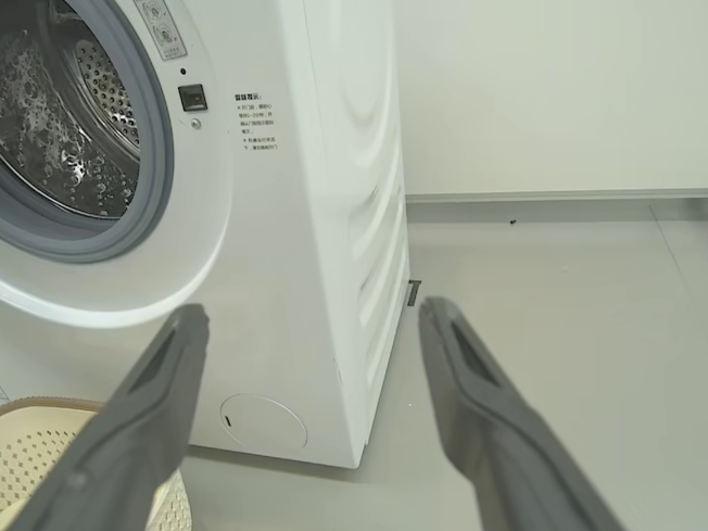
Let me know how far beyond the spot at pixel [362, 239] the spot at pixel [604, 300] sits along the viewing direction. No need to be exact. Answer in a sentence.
The distance from the camera to the spot at pixel [604, 300] minus the distance to the spot at pixel [362, 239] comes out to 0.31 metres.

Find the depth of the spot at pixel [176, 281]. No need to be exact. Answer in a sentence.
Seen from the camera, the spot at pixel [176, 281] lies at a depth of 0.56 metres.

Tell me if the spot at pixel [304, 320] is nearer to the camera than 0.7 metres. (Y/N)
Y

